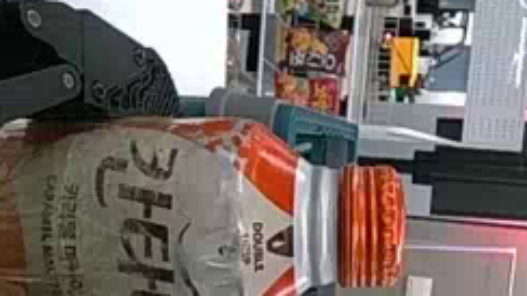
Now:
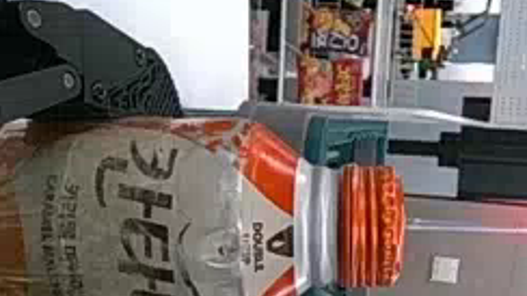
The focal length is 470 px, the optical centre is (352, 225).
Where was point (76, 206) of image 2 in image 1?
moved
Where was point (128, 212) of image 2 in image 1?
moved
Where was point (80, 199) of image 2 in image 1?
moved
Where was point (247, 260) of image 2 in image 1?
moved
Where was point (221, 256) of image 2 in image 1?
moved
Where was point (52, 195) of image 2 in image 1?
moved
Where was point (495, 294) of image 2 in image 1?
out of view
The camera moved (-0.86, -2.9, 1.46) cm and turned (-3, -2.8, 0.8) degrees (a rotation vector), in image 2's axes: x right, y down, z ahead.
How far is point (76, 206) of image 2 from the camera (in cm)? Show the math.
Same point in image 1: it moved, so can't triangulate
Depth ≈ 11.5 cm
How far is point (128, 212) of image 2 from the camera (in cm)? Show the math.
Same point in image 1: it moved, so can't triangulate
Depth ≈ 11.3 cm
